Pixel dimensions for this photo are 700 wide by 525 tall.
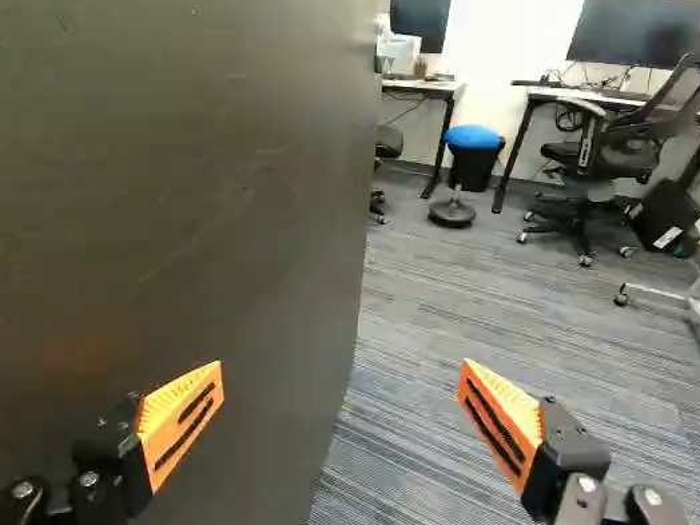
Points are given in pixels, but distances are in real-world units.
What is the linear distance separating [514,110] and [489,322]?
2013 mm

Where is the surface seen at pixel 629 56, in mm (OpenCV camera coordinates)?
(1744, -1279, 2165)

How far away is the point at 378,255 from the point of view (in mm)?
1961

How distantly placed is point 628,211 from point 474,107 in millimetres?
1441

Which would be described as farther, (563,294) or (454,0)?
(454,0)

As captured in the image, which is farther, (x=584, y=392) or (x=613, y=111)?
(x=613, y=111)

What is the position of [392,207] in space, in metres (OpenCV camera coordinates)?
(0.320, -0.423, 2.580)

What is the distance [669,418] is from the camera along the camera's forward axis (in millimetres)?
1119

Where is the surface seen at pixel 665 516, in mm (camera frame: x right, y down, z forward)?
(94, 75, 87)

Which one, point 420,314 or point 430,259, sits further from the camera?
point 430,259

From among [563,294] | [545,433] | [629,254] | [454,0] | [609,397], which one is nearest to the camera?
[545,433]

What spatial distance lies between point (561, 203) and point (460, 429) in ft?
7.185

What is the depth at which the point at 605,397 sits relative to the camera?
3.892 ft

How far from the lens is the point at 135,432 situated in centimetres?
11.0

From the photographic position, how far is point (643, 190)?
2.593 metres

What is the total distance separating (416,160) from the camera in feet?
10.656

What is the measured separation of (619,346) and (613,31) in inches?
77.61

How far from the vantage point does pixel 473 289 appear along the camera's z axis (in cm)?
172.2

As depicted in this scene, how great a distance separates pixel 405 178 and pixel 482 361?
7.228 feet

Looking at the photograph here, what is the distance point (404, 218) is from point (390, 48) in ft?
6.009

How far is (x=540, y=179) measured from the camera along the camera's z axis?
2885 mm

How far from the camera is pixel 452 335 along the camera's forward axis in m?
1.415

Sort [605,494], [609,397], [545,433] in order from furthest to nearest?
[609,397]
[545,433]
[605,494]
